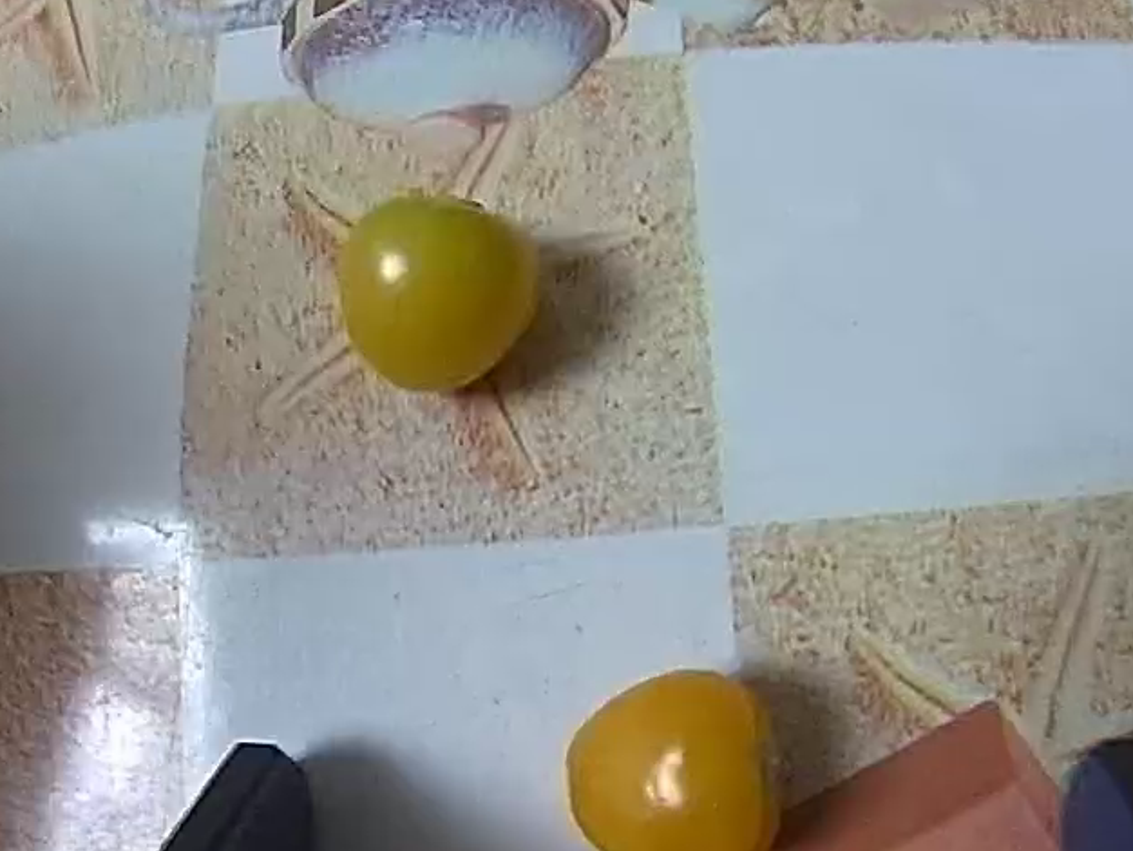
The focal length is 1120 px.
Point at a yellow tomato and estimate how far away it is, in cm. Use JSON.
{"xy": [666, 761], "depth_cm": 10.5}
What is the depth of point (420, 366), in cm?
11.8
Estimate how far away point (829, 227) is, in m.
0.135
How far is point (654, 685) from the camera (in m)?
0.109
